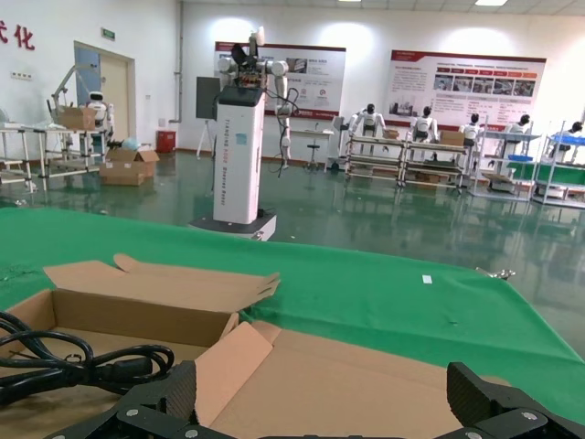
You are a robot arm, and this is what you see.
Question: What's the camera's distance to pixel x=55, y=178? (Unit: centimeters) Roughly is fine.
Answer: 461

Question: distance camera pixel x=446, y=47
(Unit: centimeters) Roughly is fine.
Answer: 587

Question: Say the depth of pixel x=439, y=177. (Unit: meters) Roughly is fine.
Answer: 5.86

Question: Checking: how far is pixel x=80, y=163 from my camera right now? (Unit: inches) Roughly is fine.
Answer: 196

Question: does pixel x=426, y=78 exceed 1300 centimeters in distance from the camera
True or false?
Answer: False.

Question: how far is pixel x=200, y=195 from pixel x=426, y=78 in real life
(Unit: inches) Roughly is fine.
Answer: 169

